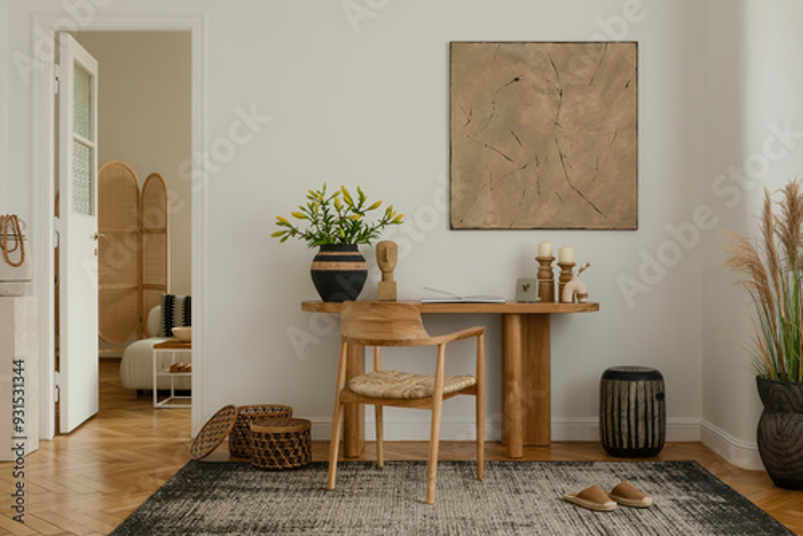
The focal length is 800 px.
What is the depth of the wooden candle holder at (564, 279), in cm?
395.5
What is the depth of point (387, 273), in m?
3.918
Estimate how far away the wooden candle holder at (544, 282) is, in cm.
397.9
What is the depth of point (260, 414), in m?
3.707
